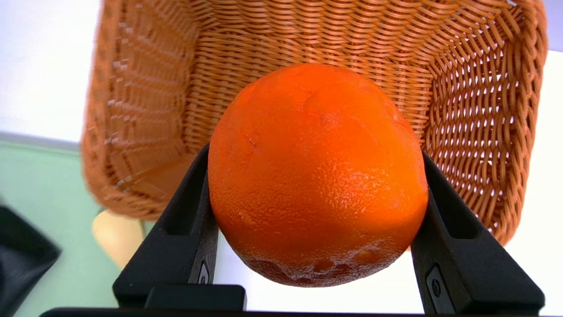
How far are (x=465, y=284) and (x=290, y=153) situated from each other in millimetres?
51

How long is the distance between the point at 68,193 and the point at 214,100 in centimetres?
16.0

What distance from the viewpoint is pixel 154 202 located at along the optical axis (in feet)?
0.601

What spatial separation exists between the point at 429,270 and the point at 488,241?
18 mm

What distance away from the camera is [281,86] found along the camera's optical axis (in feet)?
0.274

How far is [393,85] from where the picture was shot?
10.46 inches

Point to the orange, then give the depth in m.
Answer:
(317, 176), 0.072 m

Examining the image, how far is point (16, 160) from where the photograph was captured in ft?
0.850

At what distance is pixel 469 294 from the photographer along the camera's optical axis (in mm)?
63

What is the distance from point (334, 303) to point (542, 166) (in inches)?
9.95

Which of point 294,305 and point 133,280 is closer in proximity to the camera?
point 133,280

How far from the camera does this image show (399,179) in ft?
0.250

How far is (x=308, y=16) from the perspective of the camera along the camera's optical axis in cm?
23.9

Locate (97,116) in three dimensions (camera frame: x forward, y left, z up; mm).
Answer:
(182, 120, 28)

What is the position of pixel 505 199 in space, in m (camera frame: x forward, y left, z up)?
(0.191, -0.150, -0.026)

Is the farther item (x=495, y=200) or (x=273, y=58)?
(x=273, y=58)

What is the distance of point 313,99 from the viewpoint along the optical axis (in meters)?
0.079

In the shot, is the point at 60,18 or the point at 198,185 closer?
the point at 198,185
